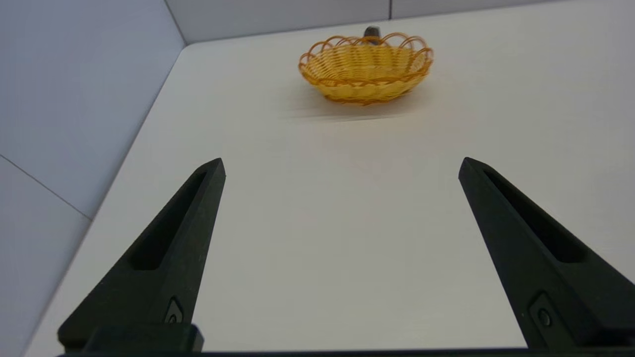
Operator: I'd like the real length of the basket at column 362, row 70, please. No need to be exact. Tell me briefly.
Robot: I'd put the basket at column 362, row 70 at 0.17 metres.
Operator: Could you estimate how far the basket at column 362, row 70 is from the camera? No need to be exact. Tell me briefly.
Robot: It's 0.48 metres away.
